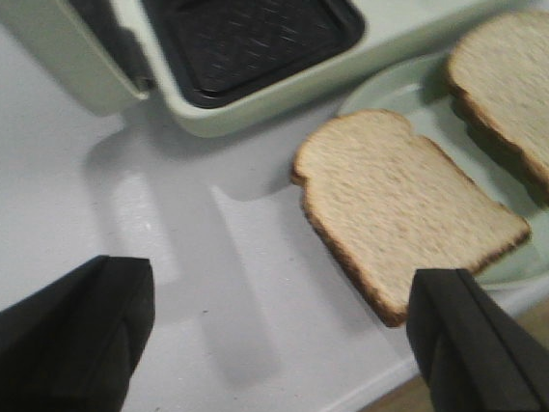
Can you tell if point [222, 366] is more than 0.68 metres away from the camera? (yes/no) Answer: no
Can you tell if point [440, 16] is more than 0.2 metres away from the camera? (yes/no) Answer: yes
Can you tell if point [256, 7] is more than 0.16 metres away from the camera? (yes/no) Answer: yes
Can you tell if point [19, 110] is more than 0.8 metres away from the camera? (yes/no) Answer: no
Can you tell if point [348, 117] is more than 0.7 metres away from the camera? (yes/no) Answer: no
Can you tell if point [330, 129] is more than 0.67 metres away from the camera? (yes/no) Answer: no
